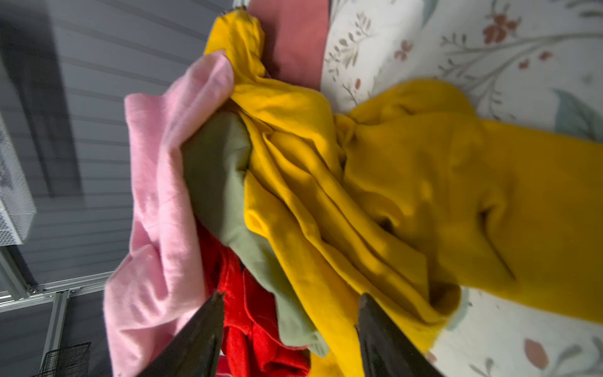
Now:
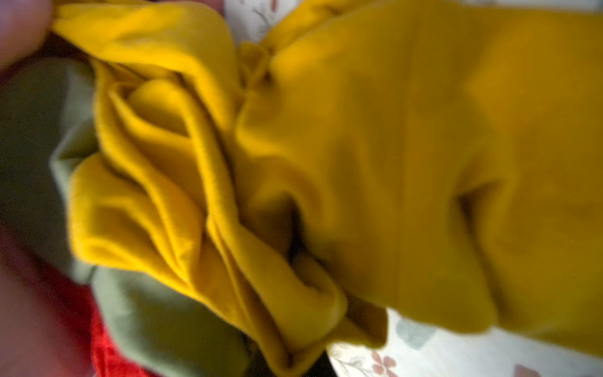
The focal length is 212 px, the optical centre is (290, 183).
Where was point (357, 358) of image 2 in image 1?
hidden
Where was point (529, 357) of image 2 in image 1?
[532, 329]
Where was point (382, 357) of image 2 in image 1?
hidden
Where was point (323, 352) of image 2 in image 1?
on the gripper
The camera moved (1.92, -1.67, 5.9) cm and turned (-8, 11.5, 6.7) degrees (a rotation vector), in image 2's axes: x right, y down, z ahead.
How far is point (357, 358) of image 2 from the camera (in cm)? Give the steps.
Same point in image 1: hidden, so can't triangulate
Depth ≈ 11.7 cm
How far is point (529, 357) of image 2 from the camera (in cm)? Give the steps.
Same point in image 1: (532, 329)
Lens distortion: small, but non-square pixels can throw off triangulation
Depth ≈ 7.0 cm
